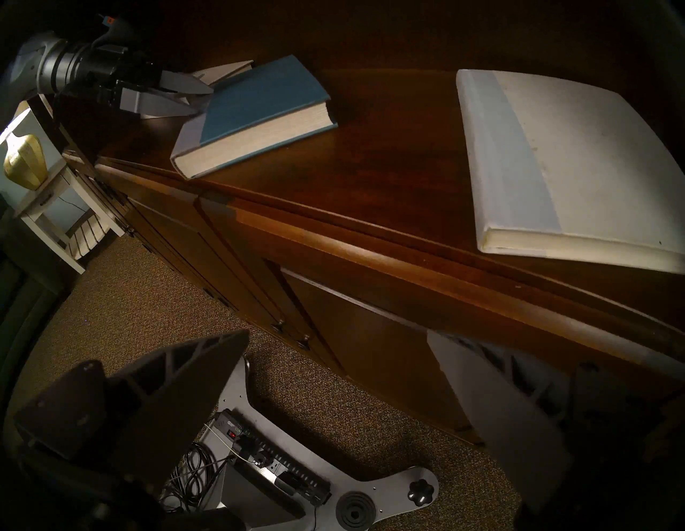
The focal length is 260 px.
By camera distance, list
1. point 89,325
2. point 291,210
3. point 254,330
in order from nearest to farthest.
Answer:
point 291,210, point 254,330, point 89,325

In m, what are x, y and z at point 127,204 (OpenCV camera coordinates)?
(-0.437, -0.123, 0.483)

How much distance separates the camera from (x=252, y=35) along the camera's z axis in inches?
15.19

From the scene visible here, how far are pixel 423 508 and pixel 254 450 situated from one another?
481mm

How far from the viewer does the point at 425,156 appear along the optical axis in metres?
0.19

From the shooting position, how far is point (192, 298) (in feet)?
3.75

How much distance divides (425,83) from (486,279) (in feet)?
0.88

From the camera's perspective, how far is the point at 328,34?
0.33m

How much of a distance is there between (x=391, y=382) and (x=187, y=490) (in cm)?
71.8

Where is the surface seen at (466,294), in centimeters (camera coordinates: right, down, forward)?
(7.0, 1.7, 13.7)

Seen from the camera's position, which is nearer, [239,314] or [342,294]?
[342,294]

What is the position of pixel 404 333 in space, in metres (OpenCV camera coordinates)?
(0.058, 0.062, 0.225)

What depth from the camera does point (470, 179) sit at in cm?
16.9

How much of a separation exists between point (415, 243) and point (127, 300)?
1580 mm

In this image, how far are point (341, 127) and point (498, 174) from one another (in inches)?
6.37

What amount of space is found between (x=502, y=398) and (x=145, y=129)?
596 mm

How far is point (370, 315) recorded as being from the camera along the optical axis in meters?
0.23

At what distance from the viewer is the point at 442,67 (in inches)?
11.68

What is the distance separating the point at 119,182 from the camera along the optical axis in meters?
0.38

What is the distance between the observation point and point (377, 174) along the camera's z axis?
19.2 centimetres

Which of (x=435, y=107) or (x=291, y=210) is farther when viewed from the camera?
(x=435, y=107)

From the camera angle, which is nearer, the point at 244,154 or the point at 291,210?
the point at 291,210

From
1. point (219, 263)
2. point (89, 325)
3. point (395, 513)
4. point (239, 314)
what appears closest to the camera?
point (219, 263)
